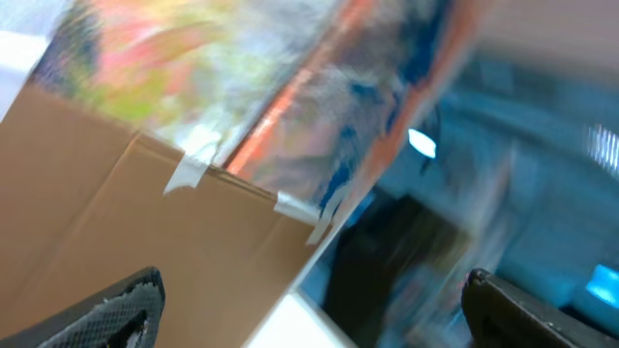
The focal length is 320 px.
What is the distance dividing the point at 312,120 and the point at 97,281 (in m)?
0.472

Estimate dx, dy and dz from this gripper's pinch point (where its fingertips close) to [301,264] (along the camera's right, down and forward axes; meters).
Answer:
(-0.029, 0.222, 0.796)

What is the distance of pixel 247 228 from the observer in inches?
26.46

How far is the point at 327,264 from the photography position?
3.045 ft

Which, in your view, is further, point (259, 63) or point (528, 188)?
point (528, 188)

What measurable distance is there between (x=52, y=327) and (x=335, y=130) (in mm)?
669

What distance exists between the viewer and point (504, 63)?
2362 mm

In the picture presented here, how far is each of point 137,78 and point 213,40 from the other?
116mm

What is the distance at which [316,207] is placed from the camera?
0.809 metres

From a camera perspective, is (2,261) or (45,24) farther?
(2,261)

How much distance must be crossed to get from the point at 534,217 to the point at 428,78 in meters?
2.336

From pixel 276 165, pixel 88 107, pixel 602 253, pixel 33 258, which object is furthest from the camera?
pixel 602 253

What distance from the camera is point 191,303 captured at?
66.7cm

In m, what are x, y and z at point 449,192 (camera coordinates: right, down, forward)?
(1.271, 0.172, 2.901)

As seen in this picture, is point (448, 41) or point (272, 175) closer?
point (272, 175)

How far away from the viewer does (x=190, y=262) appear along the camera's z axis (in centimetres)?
60.7

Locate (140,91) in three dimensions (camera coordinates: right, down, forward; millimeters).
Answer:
(-227, -110, 413)

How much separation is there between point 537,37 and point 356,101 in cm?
210.3

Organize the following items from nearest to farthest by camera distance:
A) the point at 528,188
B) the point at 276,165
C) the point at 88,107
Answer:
the point at 88,107, the point at 276,165, the point at 528,188

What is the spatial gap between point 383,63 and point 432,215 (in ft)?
1.353

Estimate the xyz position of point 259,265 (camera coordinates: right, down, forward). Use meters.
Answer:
(-0.127, 0.222, 0.764)

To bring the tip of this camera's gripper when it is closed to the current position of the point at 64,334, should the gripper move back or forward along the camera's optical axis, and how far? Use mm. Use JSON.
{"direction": "back", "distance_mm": 34}

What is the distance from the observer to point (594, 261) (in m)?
2.295

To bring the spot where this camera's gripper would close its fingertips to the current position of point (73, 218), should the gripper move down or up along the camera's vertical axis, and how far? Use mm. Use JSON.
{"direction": "down", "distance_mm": 28}

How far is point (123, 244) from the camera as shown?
495 millimetres

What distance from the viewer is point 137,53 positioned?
1.281 ft

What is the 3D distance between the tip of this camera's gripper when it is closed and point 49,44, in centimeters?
40.5
